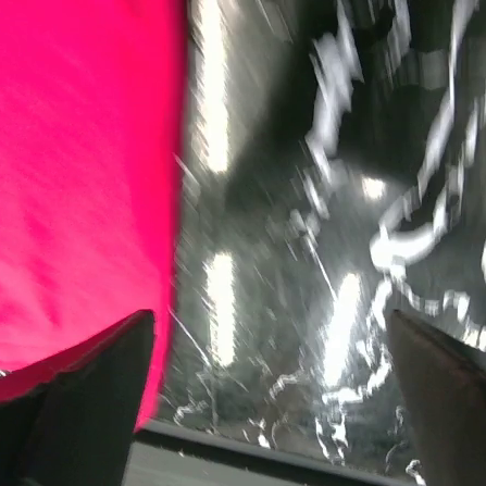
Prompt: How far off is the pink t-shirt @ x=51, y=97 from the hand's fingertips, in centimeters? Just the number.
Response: 11.1

